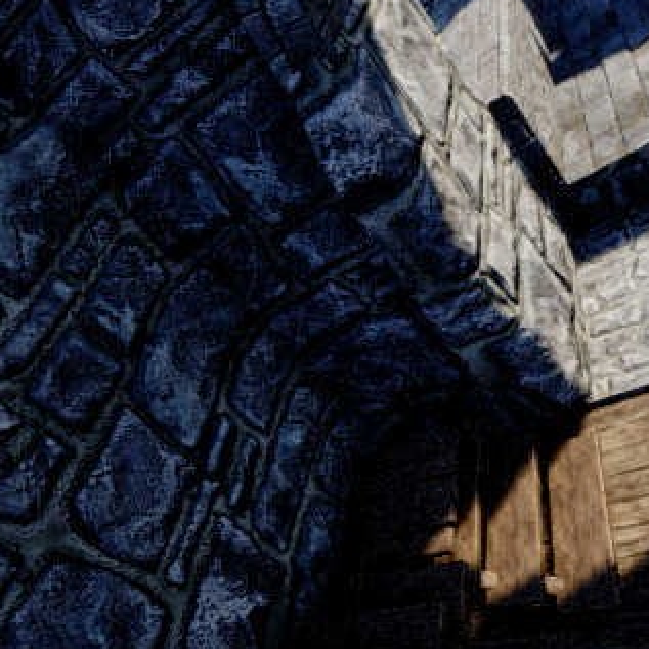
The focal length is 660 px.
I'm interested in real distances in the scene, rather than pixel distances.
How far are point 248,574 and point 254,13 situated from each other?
9.74 ft

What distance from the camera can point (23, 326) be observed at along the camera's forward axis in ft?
10.5

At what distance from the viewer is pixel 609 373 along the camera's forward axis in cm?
476

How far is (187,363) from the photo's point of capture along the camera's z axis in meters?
3.98

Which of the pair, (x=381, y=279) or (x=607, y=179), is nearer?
(x=381, y=279)

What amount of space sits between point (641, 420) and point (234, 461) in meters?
2.63

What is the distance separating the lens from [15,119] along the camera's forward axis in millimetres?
3626

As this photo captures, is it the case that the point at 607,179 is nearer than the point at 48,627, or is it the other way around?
the point at 48,627

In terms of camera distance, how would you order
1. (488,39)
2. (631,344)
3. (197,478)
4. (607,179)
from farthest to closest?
(488,39) → (607,179) → (631,344) → (197,478)

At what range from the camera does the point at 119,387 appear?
11.5 feet

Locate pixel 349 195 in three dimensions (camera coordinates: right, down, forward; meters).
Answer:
(0.12, -0.68, 3.60)

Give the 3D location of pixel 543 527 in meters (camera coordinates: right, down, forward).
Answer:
(1.40, 1.32, 4.22)

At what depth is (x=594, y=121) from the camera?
6.24 meters

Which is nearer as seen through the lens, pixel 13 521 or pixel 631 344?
pixel 13 521

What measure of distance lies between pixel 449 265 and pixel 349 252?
0.68m

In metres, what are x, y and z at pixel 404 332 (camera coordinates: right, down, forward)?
(0.54, 0.08, 4.55)

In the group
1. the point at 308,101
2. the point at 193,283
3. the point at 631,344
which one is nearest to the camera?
the point at 308,101

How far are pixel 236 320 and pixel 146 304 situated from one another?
2.26 feet

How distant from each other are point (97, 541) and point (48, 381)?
0.82 meters

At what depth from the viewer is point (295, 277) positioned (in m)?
4.38

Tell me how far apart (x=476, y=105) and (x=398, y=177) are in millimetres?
2006

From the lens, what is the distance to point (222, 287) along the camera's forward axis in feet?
14.3

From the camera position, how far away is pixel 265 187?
13.0ft
